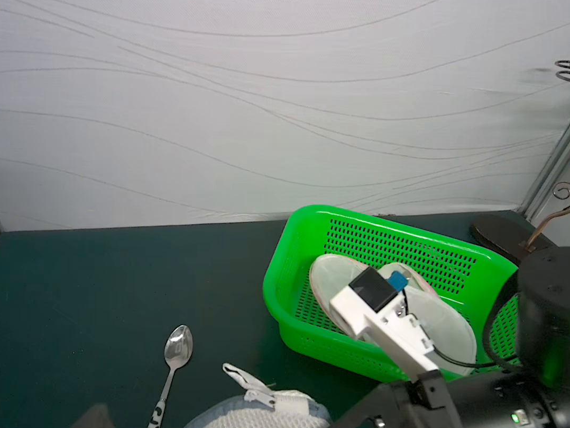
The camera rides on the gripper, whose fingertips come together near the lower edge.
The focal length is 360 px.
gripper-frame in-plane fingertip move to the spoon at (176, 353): 10.8 cm to the left; 26.8 cm down.
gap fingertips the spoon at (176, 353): 40.8 cm.
